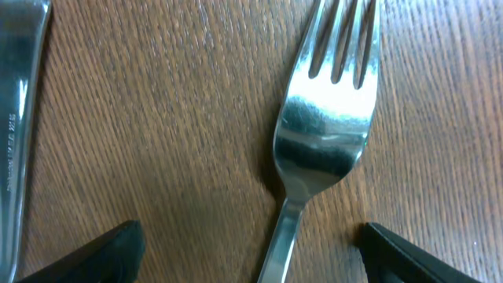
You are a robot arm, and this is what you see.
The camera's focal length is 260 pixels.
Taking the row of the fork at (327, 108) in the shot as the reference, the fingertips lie below it.
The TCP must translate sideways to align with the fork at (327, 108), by 23 mm to the right.
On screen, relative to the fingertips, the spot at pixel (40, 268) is lower.
